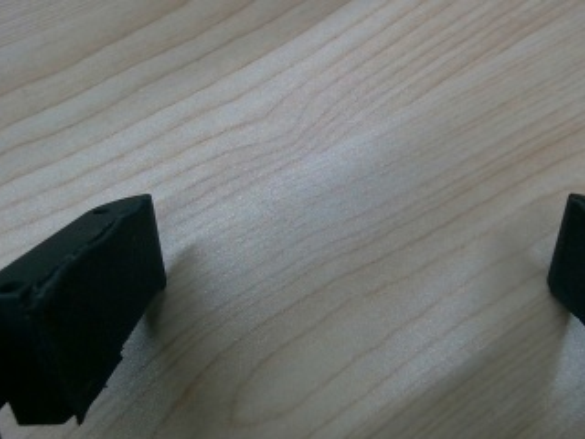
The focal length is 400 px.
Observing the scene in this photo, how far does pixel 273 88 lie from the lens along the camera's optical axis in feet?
0.402

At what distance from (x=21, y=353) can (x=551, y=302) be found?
0.108 m

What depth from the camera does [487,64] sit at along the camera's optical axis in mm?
120

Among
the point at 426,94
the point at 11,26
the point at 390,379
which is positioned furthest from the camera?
the point at 11,26

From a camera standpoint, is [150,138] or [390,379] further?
[150,138]

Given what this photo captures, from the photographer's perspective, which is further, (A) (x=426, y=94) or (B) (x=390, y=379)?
(A) (x=426, y=94)

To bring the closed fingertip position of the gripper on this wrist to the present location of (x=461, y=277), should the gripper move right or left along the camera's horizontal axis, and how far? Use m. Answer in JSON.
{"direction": "right", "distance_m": 0.022}

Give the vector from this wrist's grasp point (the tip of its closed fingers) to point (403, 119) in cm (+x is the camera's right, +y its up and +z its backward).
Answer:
(1.3, 3.2, -0.5)

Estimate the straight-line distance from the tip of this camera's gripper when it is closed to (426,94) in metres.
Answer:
0.046

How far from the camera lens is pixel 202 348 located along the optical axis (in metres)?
0.097

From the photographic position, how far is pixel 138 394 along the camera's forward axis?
9.4cm

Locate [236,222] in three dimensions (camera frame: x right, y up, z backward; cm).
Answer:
(-1.5, -0.1, -10.8)

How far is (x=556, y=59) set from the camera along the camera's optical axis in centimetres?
12.0

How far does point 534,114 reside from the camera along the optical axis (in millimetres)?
113

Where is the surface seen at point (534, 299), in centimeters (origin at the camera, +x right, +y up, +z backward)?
(6.0, -2.0, -9.3)

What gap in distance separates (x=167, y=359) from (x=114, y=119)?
0.236ft

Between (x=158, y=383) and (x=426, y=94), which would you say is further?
(x=426, y=94)

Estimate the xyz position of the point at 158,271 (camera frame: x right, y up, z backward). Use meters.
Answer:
(-0.031, -0.012, -0.097)

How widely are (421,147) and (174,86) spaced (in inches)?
3.03

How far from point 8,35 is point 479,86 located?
0.153 m

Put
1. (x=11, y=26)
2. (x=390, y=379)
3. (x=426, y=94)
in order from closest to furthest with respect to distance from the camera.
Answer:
(x=390, y=379)
(x=426, y=94)
(x=11, y=26)

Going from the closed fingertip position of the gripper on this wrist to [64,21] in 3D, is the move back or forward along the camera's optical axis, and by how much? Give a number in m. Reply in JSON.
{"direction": "forward", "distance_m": 0.029}

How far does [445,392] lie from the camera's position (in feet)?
0.286

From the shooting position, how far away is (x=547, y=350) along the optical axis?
0.088m

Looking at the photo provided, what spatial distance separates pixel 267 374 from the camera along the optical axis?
93 mm

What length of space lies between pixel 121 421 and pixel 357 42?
123 millimetres

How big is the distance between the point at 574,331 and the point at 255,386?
7.7 cm
